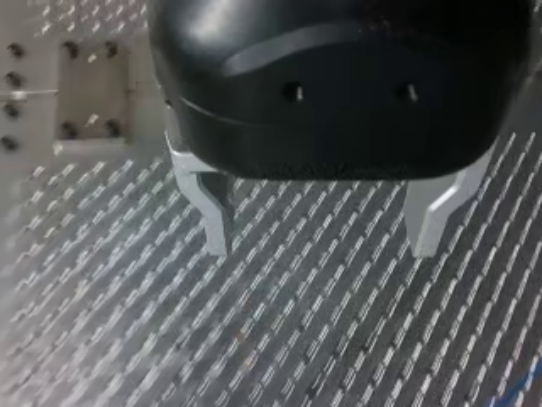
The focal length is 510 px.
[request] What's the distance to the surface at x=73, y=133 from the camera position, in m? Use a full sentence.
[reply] The surface at x=73, y=133 sits 0.383 m from the camera.
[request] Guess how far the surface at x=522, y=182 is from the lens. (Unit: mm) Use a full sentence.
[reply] The distance between the lens and the surface at x=522, y=182 is 418 mm.
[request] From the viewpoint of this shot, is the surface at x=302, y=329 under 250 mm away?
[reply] nope
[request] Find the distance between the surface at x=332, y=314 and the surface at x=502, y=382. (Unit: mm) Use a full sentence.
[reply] Measured in 3D, the distance from the surface at x=332, y=314 to the surface at x=502, y=382 is 119 mm.
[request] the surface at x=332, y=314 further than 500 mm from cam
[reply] nope
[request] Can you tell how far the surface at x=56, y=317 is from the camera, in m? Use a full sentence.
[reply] The depth of the surface at x=56, y=317 is 0.320 m.
